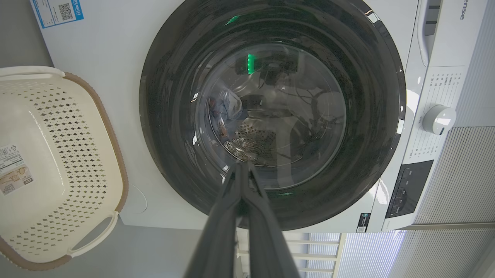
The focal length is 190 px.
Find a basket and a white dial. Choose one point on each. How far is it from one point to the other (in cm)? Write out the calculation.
Basket: at (50, 155), depth ≈ 36.6 cm
White dial: at (439, 119), depth ≈ 31.6 cm
Difference in the image plane ≈ 73.9 cm
Depth difference = 36.6 - 31.6 = 5.0 cm
Total distance = √(difference in the image plane² + depth difference²) = √(73.9² + 5.0²) = 74.1 cm
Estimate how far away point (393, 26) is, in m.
0.274
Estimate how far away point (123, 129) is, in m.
0.395
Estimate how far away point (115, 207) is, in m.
0.377
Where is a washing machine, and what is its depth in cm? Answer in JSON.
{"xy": [108, 57], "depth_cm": 33.7}
